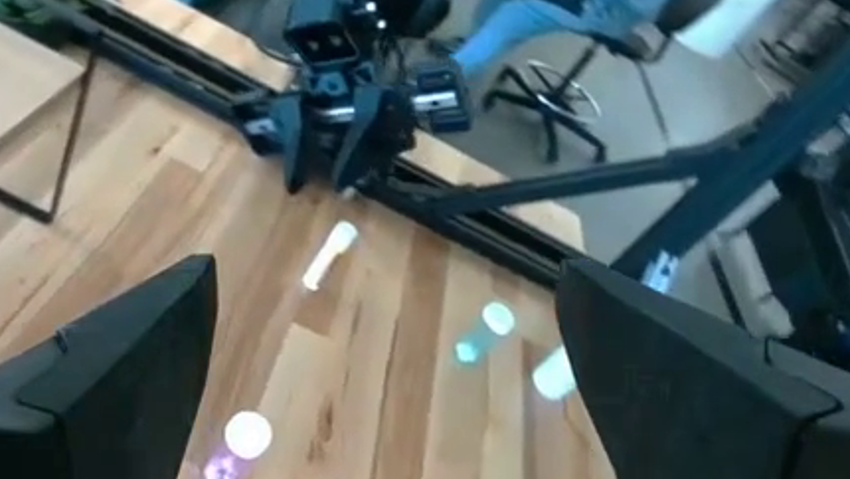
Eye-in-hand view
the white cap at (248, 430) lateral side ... left
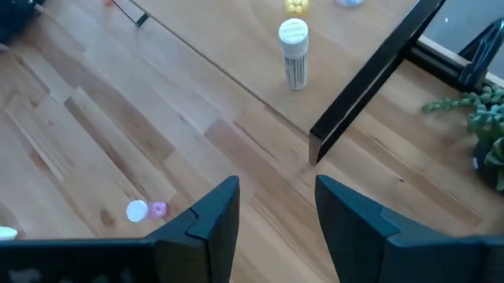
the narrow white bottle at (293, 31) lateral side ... right
